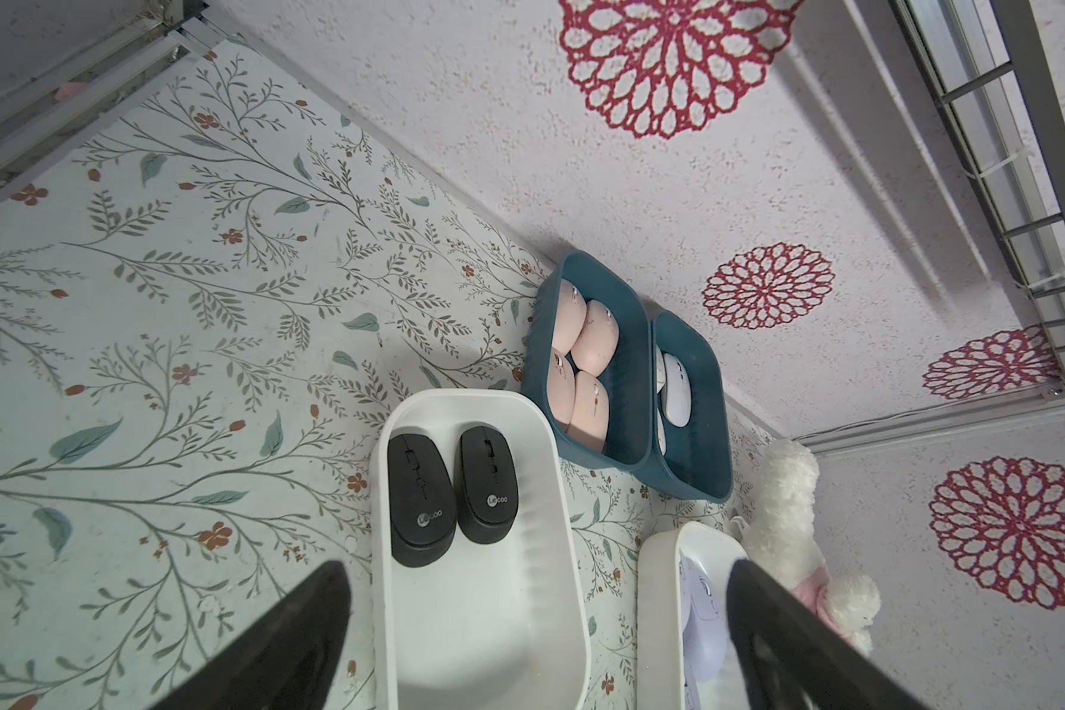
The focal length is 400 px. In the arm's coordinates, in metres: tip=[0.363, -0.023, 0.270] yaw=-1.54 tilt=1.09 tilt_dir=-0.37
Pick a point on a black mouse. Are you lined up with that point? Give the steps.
Black mouse: at (423, 504)
Spot straight below the gripper: (321, 581)
Gap right in the picture ≈ 0.055 m
Gap up in the picture ≈ 0.049 m
Picture right, in the arm's axes = (cos(yaw), sin(yaw)) = (cos(-1.54), sin(-1.54)) = (0.031, -1.000)
Picture up, in the arm's axes = (-sin(yaw), cos(yaw)) = (1.000, 0.031)
Move = gap right · picture right + gap up · picture up = 0.055 · (0.031, -1.000) + 0.049 · (1.000, 0.031) = (0.051, -0.053) m
New position = tip + move = (0.363, -0.023) + (0.051, -0.053) = (0.414, -0.076) m
Length of the move = √(0.051² + (-0.053)²) = 0.074 m
Lined up (within 0.02 m)? 0.074 ≥ 0.02, so no
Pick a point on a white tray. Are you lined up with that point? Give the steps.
White tray: at (478, 619)
Spot straight below the gripper: (321, 581)
Gap right in the picture ≈ 0.127 m
Gap up in the picture ≈ -0.028 m
Picture right, in the arm's axes = (cos(yaw), sin(yaw)) = (cos(-1.54), sin(-1.54)) = (0.031, -1.000)
Picture up, in the arm's axes = (-sin(yaw), cos(yaw)) = (1.000, 0.031)
Move = gap right · picture right + gap up · picture up = 0.127 · (0.031, -1.000) + (-0.028) · (1.000, 0.031) = (-0.024, -0.128) m
New position = tip + move = (0.363, -0.023) + (-0.024, -0.128) = (0.339, -0.151) m
Length of the move = √((-0.024)² + (-0.128)²) = 0.130 m
Lined up (within 0.02 m)? 0.130 ≥ 0.02, so no
